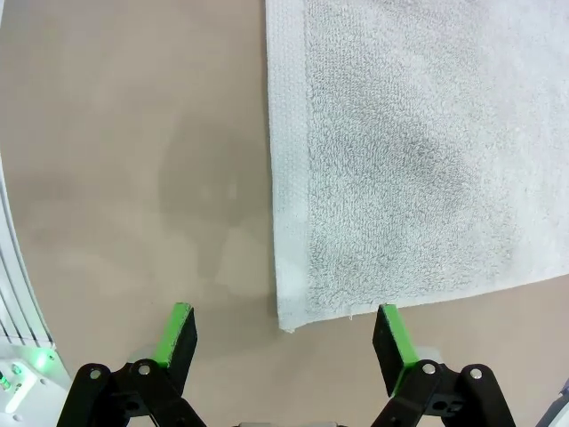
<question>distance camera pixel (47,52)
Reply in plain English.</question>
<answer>Looking through the camera, pixel (47,52) is about 0.111 m away.</answer>
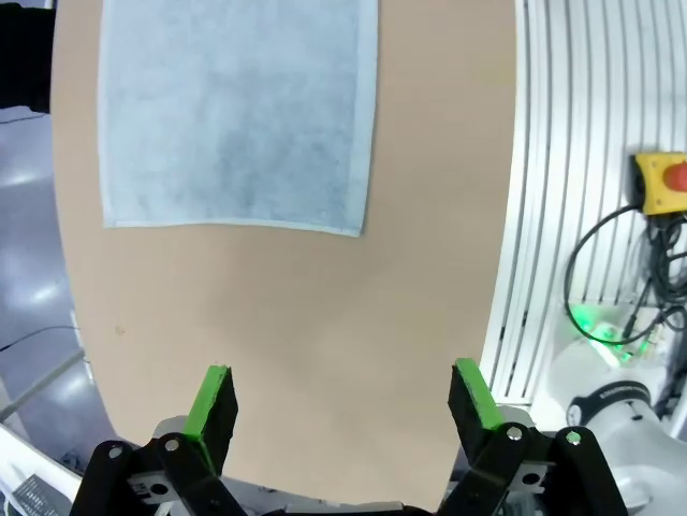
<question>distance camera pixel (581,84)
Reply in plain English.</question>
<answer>Looking through the camera, pixel (581,84) is about 0.405 m away.</answer>
